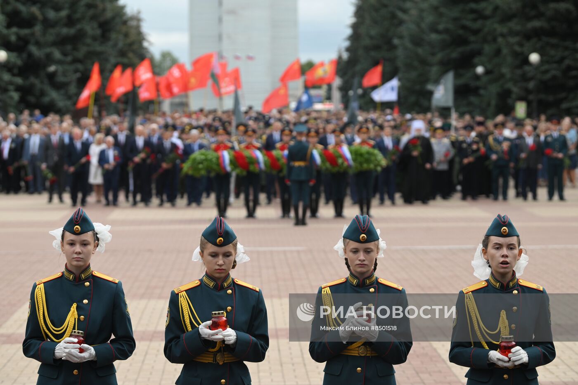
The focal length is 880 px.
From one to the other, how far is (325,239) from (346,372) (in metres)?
11.8

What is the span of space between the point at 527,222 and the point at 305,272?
8.05m

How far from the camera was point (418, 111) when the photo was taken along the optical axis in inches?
2271

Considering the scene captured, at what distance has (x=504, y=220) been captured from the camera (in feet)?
15.9

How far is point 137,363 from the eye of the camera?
8.10 metres

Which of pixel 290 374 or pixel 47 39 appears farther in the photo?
pixel 47 39

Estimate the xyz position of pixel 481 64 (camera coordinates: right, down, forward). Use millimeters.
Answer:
(9795, -6509, 44562)

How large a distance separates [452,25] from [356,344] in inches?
1793

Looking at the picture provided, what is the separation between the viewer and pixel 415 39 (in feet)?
195

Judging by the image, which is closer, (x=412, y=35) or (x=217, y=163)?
(x=217, y=163)

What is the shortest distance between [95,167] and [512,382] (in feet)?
67.5

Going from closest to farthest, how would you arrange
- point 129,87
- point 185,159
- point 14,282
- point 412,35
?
point 14,282 < point 185,159 < point 129,87 < point 412,35

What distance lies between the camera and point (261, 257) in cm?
1436

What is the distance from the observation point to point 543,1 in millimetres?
38312

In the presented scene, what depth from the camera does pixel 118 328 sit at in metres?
4.89

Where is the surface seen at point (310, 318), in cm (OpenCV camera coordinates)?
(13, 75, 518)

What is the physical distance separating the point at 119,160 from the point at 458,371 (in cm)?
1724

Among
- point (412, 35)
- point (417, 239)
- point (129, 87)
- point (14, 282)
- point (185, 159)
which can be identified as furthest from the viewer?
point (412, 35)

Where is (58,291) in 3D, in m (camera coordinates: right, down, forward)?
(-1.28, 0.55, 4.88)

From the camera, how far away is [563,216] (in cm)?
2016

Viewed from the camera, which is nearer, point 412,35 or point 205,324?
point 205,324

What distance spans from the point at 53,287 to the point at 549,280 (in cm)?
849

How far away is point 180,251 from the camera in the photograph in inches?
593
